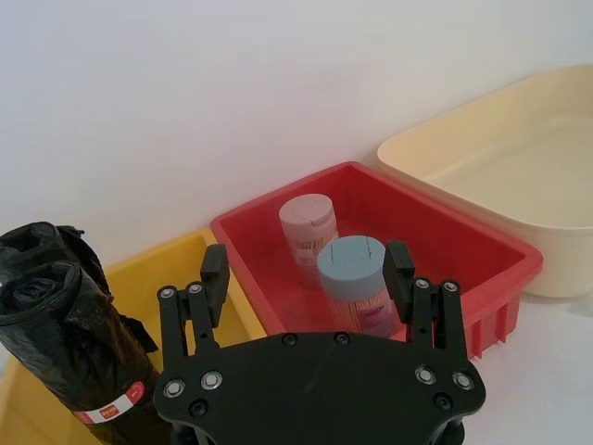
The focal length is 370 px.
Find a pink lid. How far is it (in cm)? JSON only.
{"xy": [308, 217], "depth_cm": 32.8}
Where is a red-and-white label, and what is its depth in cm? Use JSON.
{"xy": [122, 403], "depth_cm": 19.1}
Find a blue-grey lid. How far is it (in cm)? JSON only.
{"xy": [350, 261], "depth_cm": 25.8}
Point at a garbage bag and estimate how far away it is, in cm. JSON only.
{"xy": [62, 328], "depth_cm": 16.1}
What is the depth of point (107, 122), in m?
0.315
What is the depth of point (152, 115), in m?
0.329
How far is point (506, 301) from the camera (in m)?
0.227
